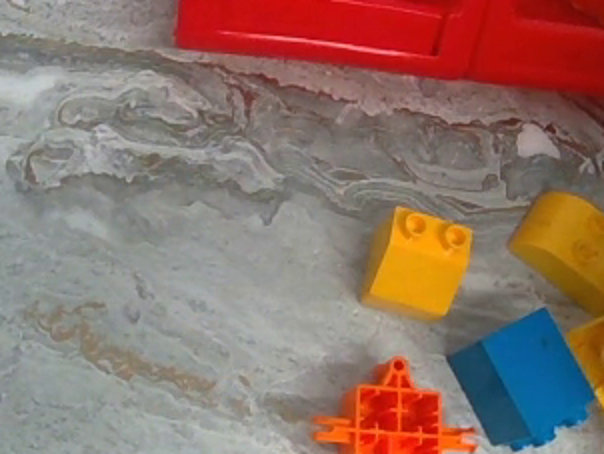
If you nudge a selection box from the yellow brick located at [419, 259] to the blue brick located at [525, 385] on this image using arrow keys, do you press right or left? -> right
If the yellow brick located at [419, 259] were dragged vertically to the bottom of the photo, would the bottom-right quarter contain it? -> yes
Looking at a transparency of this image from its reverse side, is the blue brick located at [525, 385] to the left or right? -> left
